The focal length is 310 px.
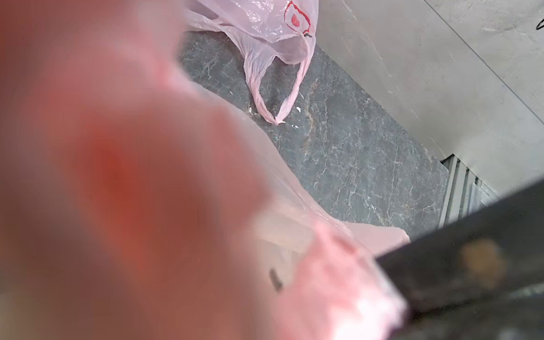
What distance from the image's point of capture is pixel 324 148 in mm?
505

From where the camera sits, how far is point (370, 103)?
624 mm

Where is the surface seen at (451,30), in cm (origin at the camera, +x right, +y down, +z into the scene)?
(33.8, -24.8, 53.9)

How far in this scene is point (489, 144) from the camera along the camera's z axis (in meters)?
0.605

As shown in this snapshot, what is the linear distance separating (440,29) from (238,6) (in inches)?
14.61

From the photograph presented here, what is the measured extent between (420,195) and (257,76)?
13.91 inches

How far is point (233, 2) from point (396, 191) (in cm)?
39.2

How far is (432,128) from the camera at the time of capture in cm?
66.0

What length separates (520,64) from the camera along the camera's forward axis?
0.498 m

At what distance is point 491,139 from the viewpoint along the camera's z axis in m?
0.597

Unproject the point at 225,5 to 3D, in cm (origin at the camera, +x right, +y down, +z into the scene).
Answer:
(-6.4, -23.3, 49.8)

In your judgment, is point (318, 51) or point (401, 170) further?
point (318, 51)

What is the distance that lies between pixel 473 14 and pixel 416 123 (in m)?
0.236

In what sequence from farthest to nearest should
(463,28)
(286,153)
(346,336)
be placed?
(463,28) > (286,153) > (346,336)

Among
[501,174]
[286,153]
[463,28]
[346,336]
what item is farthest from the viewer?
[501,174]

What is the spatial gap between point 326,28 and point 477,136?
400 mm

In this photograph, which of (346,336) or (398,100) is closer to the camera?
(346,336)

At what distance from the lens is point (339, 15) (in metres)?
0.649

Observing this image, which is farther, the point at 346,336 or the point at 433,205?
the point at 433,205

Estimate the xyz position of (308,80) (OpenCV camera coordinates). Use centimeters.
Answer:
(7.1, -15.4, 57.4)

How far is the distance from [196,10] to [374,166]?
14.33 inches

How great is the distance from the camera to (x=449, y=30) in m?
0.541

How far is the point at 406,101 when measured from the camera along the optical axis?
66.3 cm
